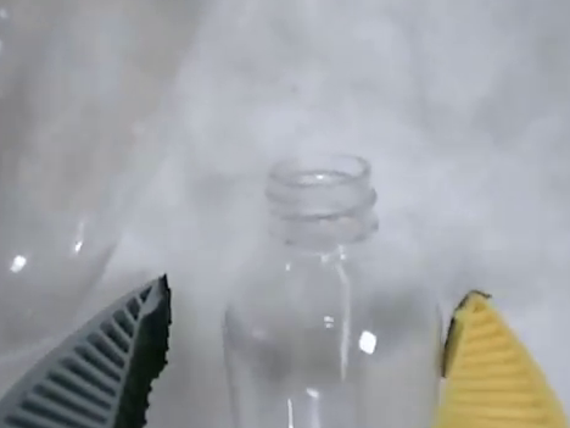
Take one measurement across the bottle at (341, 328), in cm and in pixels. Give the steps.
True size: about 4.9 cm
Opposite edges: (224, 328), (440, 328)
Apparent size = 440 - 224 = 216 px
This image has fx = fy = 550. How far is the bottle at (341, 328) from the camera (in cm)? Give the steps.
Depth = focal length * true size / apparent size = 550 * 4.9 / 216 = 12.5 cm
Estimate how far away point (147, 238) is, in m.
0.127
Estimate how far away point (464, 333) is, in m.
0.102
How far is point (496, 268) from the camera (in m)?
0.125
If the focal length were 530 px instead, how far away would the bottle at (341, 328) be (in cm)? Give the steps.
Depth = focal length * true size / apparent size = 530 * 4.9 / 216 = 12.0 cm
